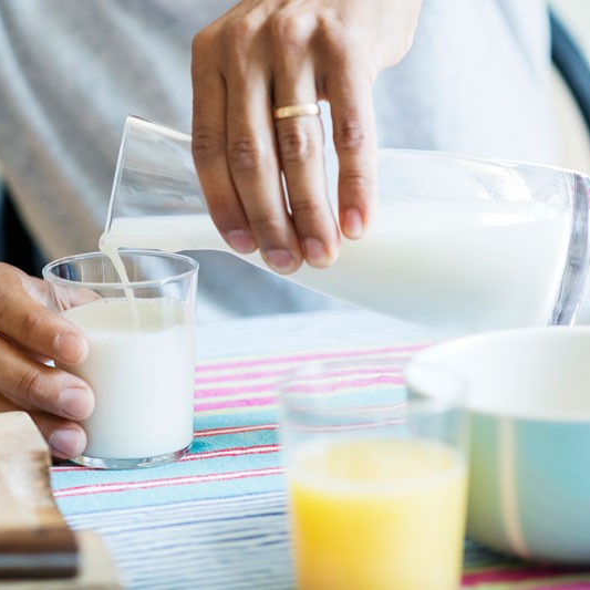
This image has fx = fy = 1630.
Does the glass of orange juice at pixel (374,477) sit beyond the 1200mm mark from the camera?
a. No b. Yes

a

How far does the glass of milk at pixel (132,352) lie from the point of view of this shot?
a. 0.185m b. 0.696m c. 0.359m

b

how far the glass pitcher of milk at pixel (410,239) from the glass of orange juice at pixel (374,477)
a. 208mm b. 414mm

a

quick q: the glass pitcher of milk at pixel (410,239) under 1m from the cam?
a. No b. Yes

b

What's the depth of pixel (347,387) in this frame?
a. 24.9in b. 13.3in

a

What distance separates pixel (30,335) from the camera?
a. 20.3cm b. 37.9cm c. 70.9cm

c

